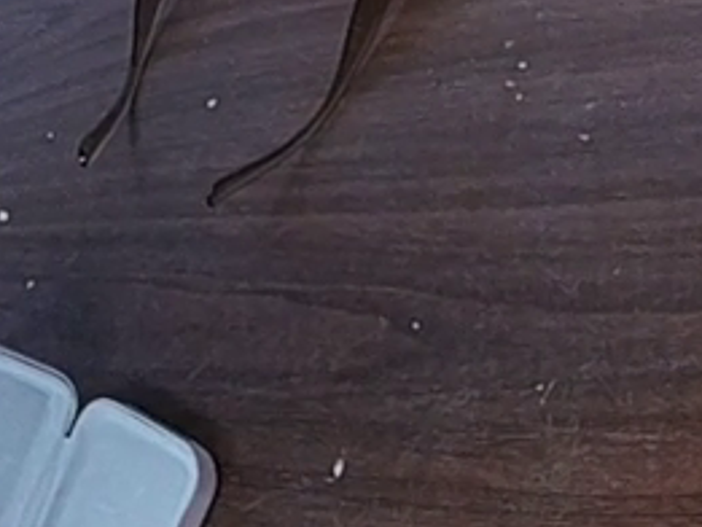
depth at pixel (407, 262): 312 mm
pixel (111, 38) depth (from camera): 459 mm
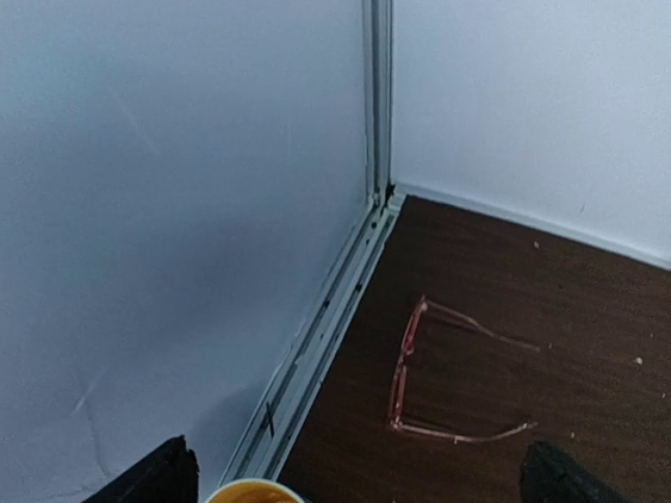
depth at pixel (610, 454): 317 mm
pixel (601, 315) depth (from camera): 429 mm
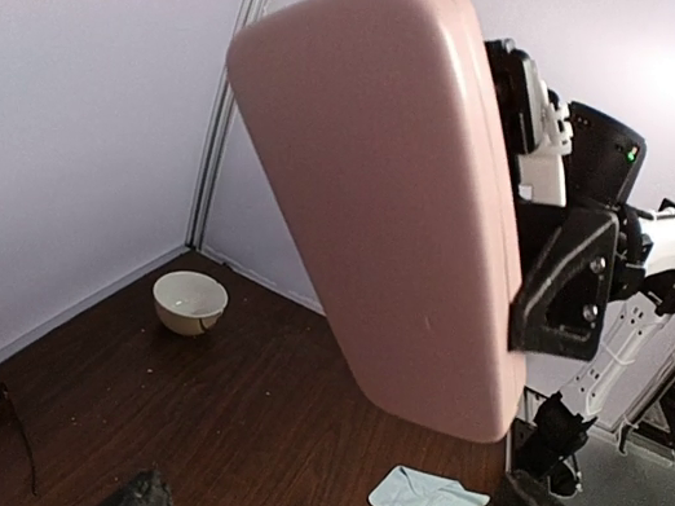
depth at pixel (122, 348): 570 mm
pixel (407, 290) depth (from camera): 131 mm
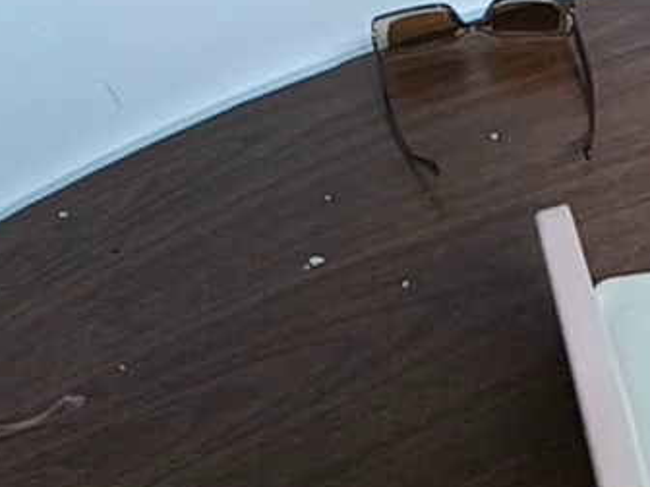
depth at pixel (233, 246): 395 mm
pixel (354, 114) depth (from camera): 445 mm
